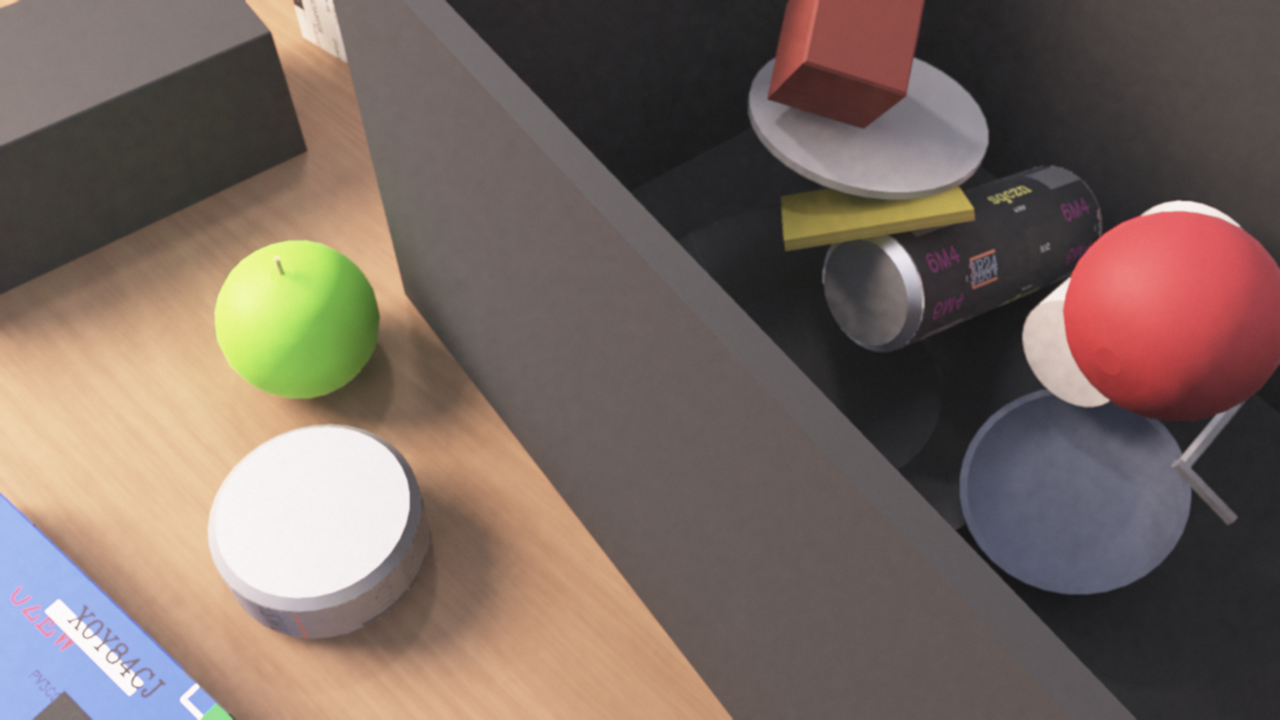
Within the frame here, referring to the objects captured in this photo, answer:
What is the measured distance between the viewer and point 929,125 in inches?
20.88

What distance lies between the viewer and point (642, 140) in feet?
2.020

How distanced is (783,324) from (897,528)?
1.002 feet

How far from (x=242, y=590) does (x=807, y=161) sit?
0.925 ft

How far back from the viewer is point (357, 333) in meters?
0.536

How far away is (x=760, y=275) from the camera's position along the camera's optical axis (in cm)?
59.7

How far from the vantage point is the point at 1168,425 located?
55.8cm

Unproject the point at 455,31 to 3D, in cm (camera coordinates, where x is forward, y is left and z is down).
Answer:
(38.4, 5.7, -10.2)

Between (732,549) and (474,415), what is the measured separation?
20.9 cm

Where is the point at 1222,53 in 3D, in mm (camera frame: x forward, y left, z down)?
(494, -233, -123)

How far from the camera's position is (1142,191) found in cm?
56.5

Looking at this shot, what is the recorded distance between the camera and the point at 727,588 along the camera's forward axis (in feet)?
1.341

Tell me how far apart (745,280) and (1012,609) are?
336mm

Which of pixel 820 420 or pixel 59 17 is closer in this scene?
pixel 820 420

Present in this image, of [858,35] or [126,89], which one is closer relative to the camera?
[858,35]

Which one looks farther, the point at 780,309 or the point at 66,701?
the point at 780,309

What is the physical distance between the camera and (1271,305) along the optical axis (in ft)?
1.304
